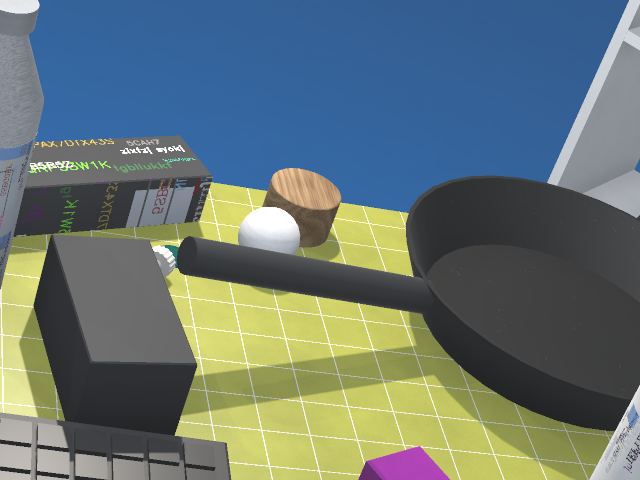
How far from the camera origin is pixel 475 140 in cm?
310.8

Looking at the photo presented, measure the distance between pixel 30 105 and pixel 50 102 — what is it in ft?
6.44

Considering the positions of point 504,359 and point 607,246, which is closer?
point 504,359

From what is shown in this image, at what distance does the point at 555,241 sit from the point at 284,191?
0.22 meters

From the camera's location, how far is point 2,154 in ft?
2.64

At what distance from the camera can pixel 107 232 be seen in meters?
0.96

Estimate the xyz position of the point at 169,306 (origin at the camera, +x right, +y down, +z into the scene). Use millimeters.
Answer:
(-82, 36, 827)

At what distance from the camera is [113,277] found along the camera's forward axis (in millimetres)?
834

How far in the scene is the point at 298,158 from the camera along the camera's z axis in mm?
2829

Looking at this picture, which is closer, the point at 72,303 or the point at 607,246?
the point at 72,303

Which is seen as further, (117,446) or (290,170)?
(290,170)

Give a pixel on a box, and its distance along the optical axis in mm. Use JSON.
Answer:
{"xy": [113, 334], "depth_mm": 793}

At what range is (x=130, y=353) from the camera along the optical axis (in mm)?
784

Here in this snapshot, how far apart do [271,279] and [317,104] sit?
2179mm

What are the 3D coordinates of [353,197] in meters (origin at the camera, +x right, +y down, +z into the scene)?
(0.061, -0.077, 2.772)

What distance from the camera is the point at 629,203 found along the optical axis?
235.7 cm

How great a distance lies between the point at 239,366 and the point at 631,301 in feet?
1.08

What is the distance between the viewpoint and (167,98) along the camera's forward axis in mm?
2867

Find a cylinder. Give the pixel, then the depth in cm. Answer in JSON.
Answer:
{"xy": [305, 202], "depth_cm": 100.0}
